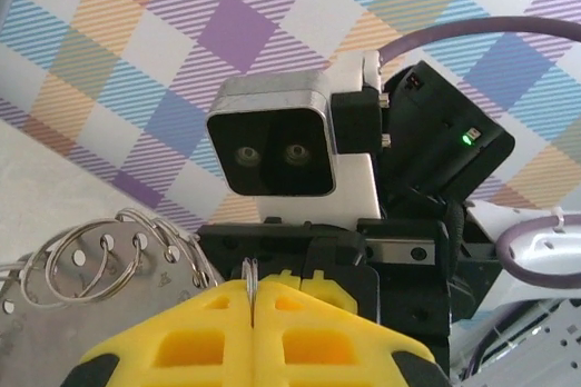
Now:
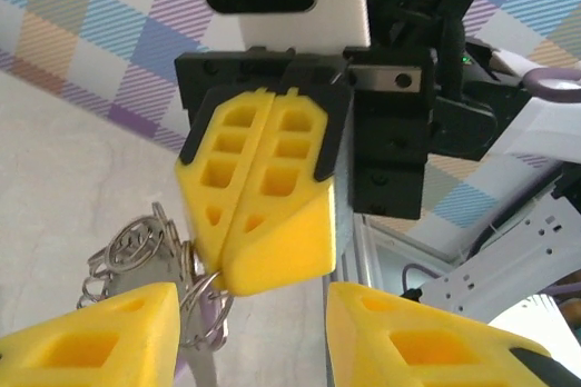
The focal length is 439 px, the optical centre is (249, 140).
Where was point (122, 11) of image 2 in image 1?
[144, 82]
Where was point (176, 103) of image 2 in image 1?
[184, 176]
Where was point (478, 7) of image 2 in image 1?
[486, 109]
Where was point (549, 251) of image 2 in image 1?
[574, 365]
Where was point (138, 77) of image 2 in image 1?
[149, 146]
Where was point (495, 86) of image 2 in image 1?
moved
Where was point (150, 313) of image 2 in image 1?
on the gripper
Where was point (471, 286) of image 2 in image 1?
out of view
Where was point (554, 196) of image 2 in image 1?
[574, 303]
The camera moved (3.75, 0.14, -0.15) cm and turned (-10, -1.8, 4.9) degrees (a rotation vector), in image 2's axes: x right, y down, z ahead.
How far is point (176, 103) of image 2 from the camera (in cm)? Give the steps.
Match in image 1: (184, 176)
Lens distortion: small
Without the rotation = (184, 176) rotated by (10, 1.8, -4.9) degrees = (198, 104)
Shift in x = 198 − 176 = 22 px
Pixels from centre = 198 − 249 = -51 px
Depth = (focal length × move right − pixels from centre × move ahead) ÷ shift = (439 × 3.75 − (-51) × (-0.15)) ÷ 22 = (1646.25 − 7.65) ÷ 22 = 1638.6 ÷ 22 = 74.5 cm
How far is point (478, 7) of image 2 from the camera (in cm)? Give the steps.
Match in image 1: (486, 109)
Lens distortion: small
Without the rotation = (486, 109) rotated by (10, 1.8, -4.9) degrees = (505, 7)
Shift in x = 505 − 478 = 27 px
Pixels from centre = 505 − 249 = 256 px
Depth = (focal length × move right − pixels from centre × move ahead) ÷ shift = (439 × 3.75 − 256 × (-0.15)) ÷ 27 = (1646.25 − (-38.4)) ÷ 27 = 1684.65 ÷ 27 = 62.4 cm
